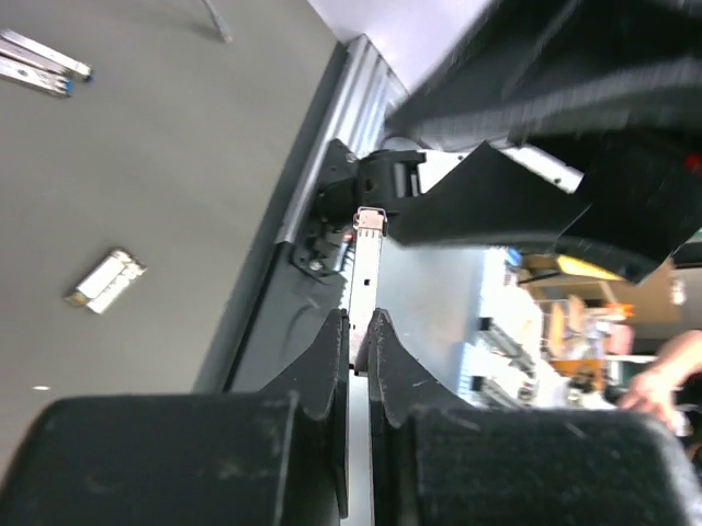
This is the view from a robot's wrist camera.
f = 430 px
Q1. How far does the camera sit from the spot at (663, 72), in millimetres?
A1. About 119 millimeters.

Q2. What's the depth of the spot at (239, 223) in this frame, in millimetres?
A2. About 470 millimeters.

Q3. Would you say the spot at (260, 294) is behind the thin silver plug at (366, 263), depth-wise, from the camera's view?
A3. Yes.

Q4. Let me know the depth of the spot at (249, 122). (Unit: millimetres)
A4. About 493 millimeters.

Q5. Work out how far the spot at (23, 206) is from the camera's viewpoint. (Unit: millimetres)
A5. About 319 millimeters.

